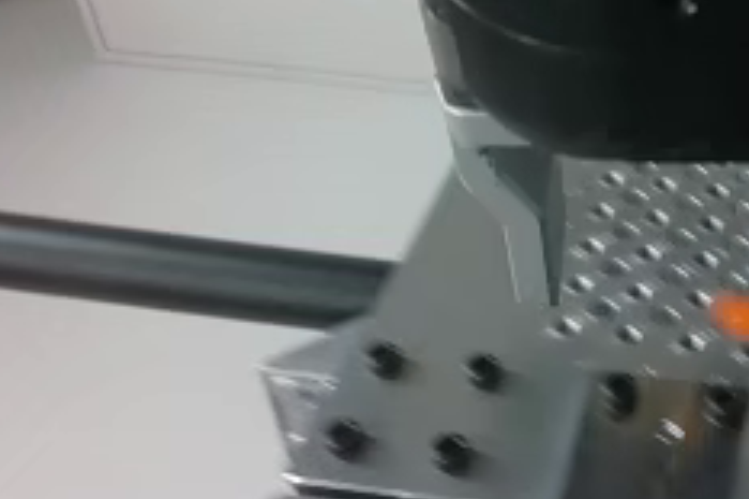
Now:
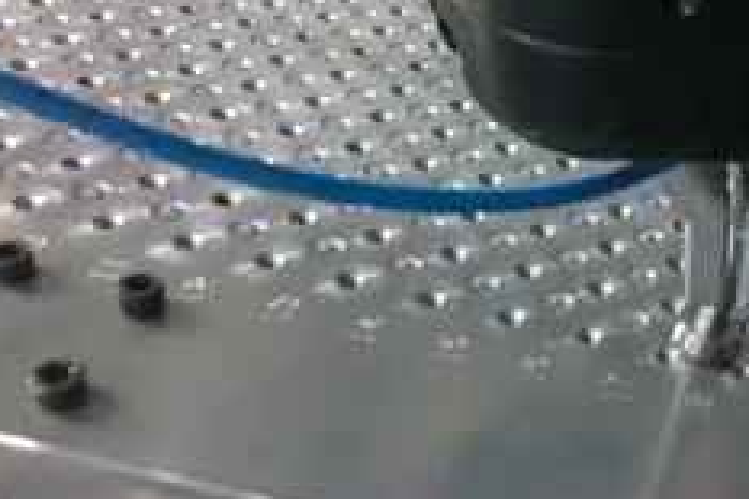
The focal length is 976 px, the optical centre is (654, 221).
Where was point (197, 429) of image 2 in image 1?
out of view
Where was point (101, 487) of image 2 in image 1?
out of view
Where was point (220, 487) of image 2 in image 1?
out of view
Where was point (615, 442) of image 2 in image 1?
out of view
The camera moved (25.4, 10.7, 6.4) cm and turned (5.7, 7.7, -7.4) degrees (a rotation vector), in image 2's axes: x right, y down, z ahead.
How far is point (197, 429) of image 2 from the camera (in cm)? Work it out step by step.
Match in image 1: out of view, so can't triangulate
Depth: about 19.5 cm
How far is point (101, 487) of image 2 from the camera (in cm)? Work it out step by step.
Match in image 1: out of view, so can't triangulate
Depth: about 18.0 cm
